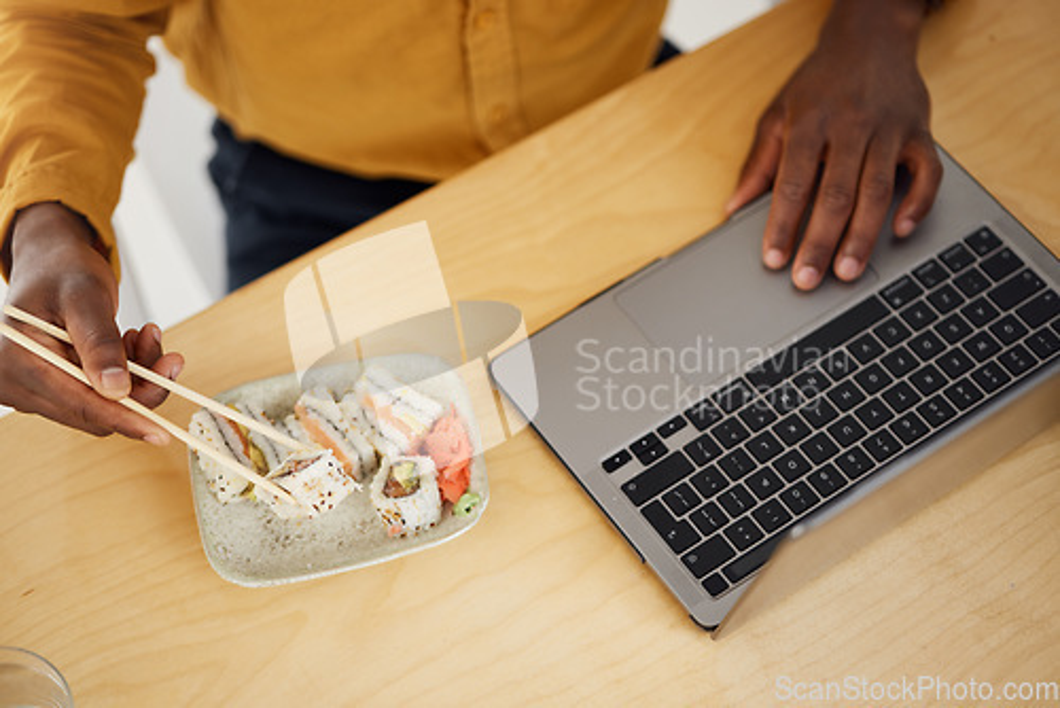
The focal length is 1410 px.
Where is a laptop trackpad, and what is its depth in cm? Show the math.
Pixel: (726, 306)
Edges: (628, 314), (872, 289)
Span in the image = √((872 - 628)² + (314 - 289)²) = 245 px
Actual span ≈ 15.1 cm
Distance = focal length × actual span / span in the image = 1410 × 15.1 / 245 = 86.9 cm
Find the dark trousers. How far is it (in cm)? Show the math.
Pixel: (293, 202)
Edges: (225, 223), (675, 54)
Span in the image = √((675 - 225)² + (223 - 54)²) = 481 px
Actual span ≈ 38.0 cm
Distance = focal length × actual span / span in the image = 1410 × 38.0 / 481 = 111.4 cm
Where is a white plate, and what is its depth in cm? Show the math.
Pixel: (342, 526)
Edges: (215, 567), (469, 399)
Span in the image = √((469 - 215)² + (567 - 399)²) = 305 px
Actual span ≈ 17.5 cm
Distance = focal length × actual span / span in the image = 1410 × 17.5 / 305 = 80.9 cm
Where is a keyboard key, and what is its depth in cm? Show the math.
Pixel: (658, 478)
Edges: (628, 497), (687, 461)
Span in the image = √((687 - 628)² + (497 - 461)²) = 69 px
Actual span ≈ 4.0 cm
Distance = focal length × actual span / span in the image = 1410 × 4.0 / 69 = 81.7 cm
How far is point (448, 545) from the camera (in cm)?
81.5
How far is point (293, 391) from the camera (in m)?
0.851
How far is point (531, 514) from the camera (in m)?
0.824
